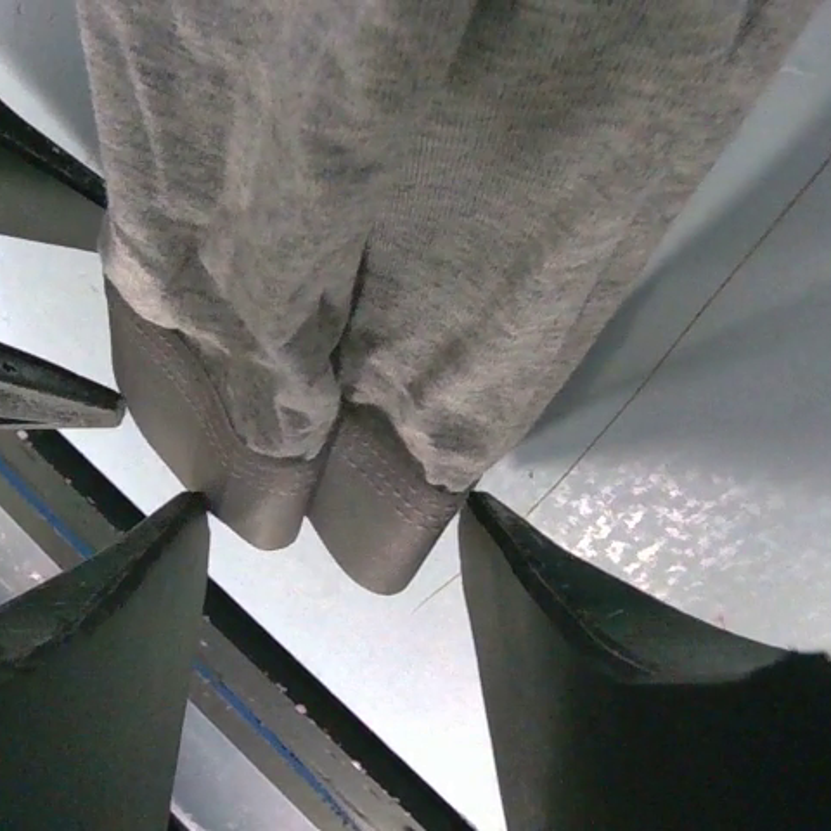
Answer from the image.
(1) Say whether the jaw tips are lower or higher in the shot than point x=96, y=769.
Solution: higher
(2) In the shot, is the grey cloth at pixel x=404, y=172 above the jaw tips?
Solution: yes
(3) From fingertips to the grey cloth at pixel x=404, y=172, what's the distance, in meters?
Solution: 0.078m
